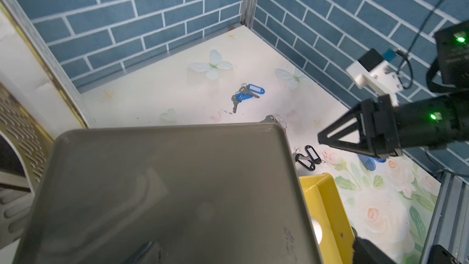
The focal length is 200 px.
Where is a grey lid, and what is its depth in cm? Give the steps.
Position in the image: (176, 208)
Opposite edges: (32, 211), (306, 209)
Size in the image = √((306 − 32)² + (211 − 209)²) = 274 px
Real size ≈ 19.8 cm
Distance from the camera = focal length × real size ÷ size in the image = 200 × 19.8 ÷ 274 = 14.5 cm
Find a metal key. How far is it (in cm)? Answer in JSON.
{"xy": [244, 90], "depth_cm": 52.2}
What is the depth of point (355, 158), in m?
0.487
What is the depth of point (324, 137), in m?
0.303
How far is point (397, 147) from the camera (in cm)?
23.3
